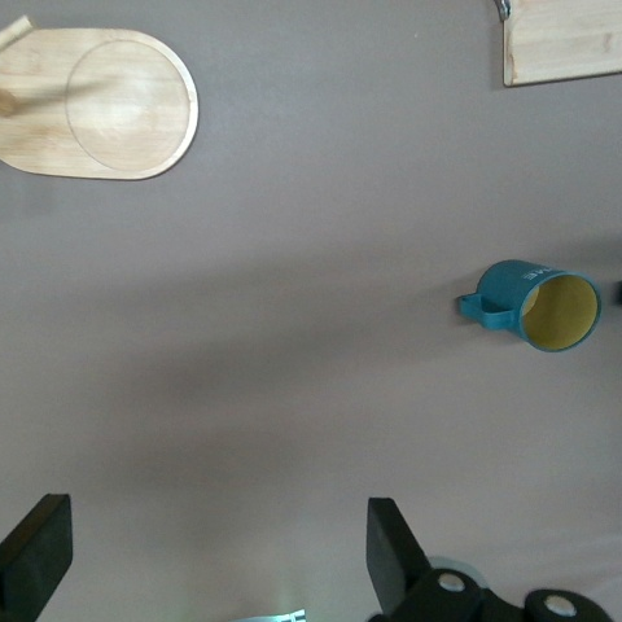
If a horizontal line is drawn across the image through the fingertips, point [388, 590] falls below it.
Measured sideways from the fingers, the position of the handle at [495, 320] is 10.0 inches right.
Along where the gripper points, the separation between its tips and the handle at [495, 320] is 13.5 inches.
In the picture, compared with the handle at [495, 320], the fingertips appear lower.
